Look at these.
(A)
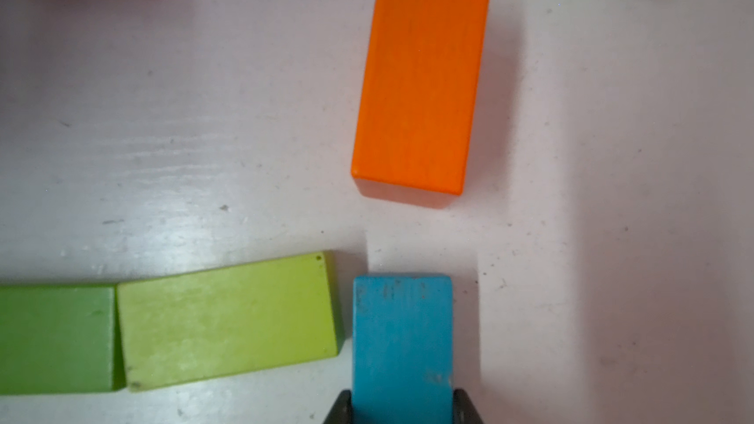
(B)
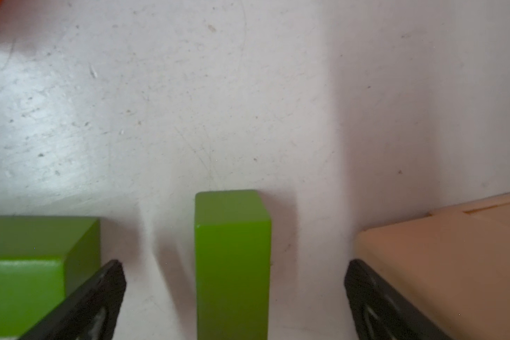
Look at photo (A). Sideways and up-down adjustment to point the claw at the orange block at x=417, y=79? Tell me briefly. Move the gripper 0.2 cm right and 8.8 cm up.
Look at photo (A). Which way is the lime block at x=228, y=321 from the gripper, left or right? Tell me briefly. Easy: left.
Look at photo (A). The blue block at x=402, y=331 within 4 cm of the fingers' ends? Yes
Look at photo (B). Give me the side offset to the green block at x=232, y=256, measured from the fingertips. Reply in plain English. 0.3 cm left to line up with the green block at x=232, y=256.
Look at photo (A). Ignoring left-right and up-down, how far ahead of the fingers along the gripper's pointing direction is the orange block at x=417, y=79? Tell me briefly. Looks like 2.3 cm.
